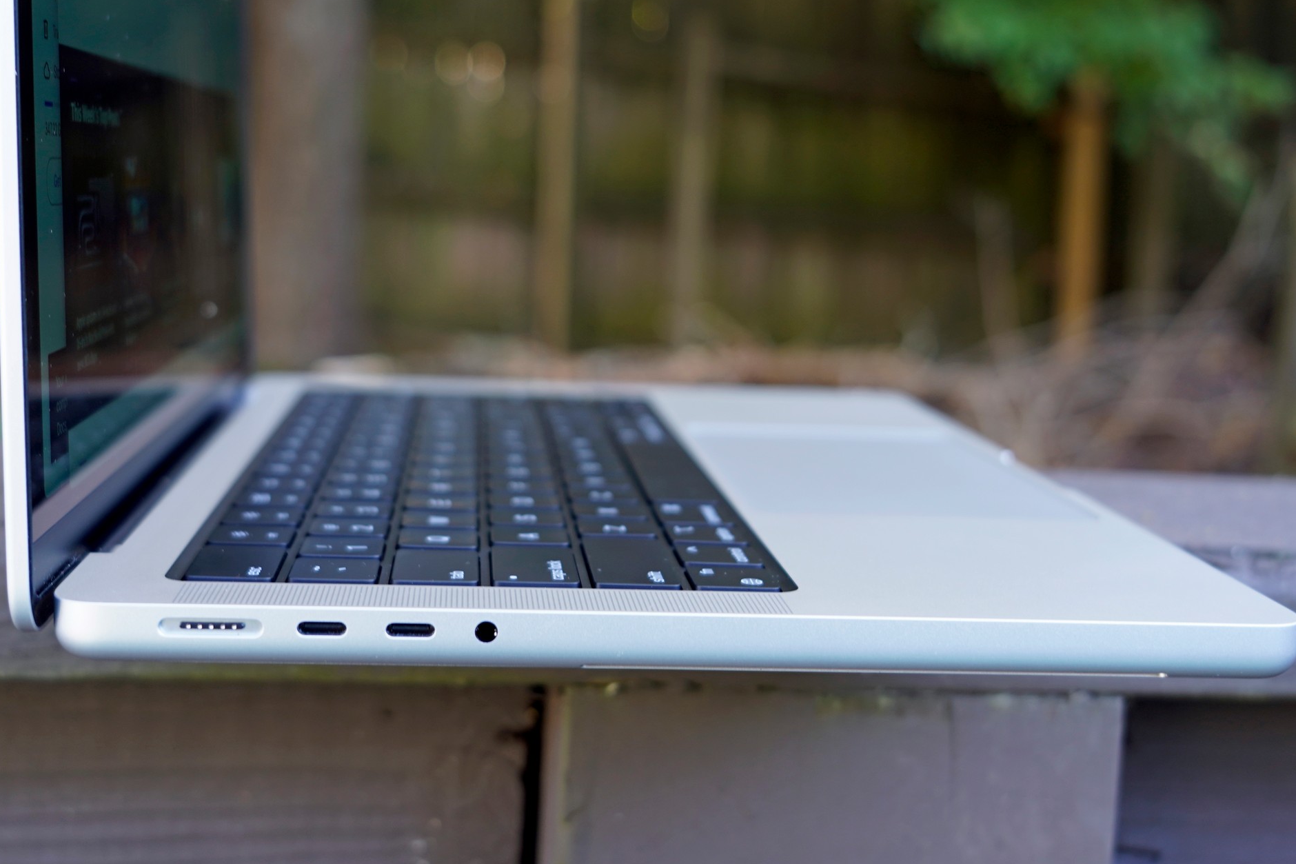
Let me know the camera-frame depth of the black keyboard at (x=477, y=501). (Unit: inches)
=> Depth: 16.9 inches.
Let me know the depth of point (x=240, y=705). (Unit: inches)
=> Depth: 16.7 inches.
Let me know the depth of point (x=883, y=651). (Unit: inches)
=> Depth: 15.5 inches.
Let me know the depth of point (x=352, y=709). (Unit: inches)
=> Depth: 16.8 inches.
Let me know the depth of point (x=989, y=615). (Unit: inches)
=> Depth: 15.5 inches.
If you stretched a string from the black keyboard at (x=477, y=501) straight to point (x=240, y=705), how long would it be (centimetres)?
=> Somewhere around 6.8 centimetres.
